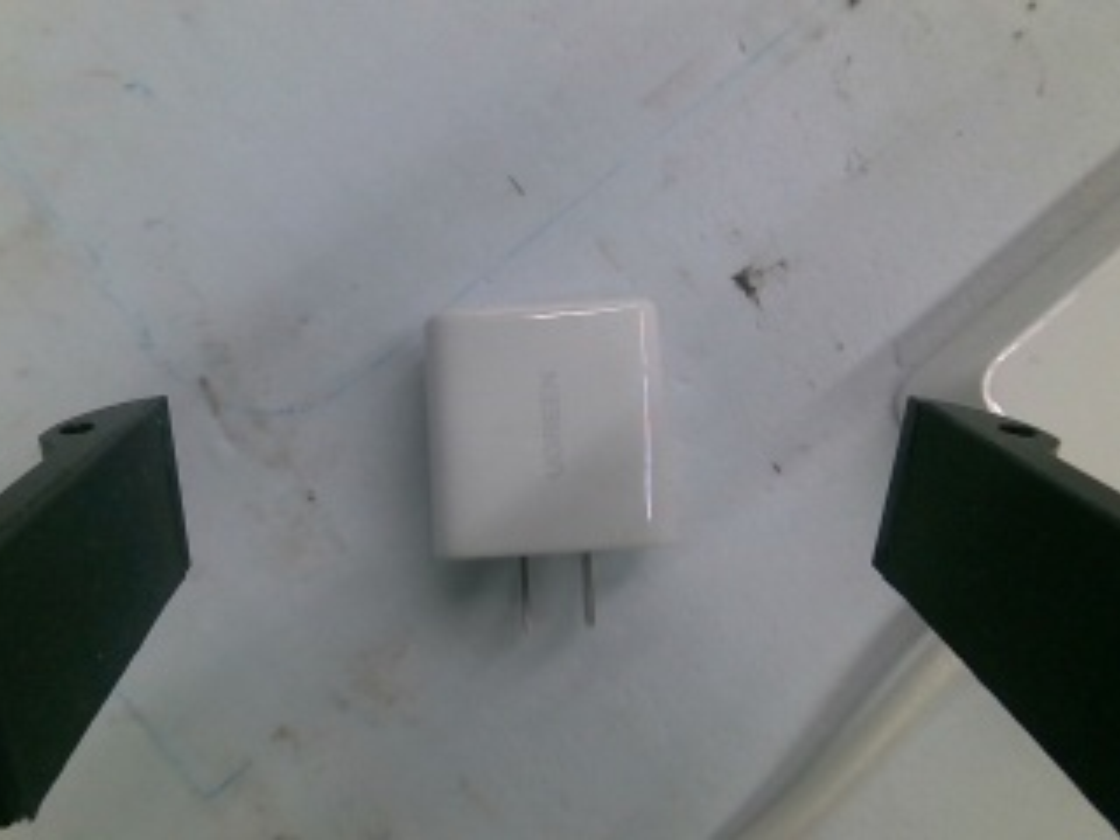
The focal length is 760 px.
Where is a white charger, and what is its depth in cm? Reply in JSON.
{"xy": [540, 372], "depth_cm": 14.6}
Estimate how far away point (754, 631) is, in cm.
16.5
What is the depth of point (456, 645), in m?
0.167
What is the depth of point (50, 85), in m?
0.186
